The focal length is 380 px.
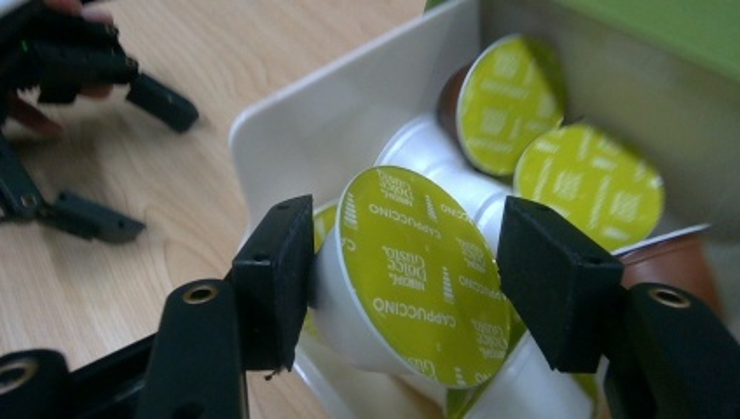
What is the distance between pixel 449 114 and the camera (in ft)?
0.53

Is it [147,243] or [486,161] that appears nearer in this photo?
[486,161]

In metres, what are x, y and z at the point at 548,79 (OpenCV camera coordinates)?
(0.072, -0.052, 0.152)

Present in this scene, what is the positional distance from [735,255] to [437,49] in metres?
0.13

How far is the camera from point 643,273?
10.6 centimetres

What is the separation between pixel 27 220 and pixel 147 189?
0.07 metres

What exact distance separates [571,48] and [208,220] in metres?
0.20

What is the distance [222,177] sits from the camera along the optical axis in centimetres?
24.0

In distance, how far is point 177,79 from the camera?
29.3 centimetres

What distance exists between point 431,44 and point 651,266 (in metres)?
0.10

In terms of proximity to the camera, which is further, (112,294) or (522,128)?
(112,294)

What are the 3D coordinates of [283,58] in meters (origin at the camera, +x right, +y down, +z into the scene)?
(-0.071, -0.124, 0.312)

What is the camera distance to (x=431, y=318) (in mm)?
79

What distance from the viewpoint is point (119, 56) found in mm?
223

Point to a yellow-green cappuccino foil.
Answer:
(419,262)

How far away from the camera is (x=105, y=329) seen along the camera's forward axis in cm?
18.3

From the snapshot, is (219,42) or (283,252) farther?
(219,42)

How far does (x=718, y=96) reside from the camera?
119 millimetres
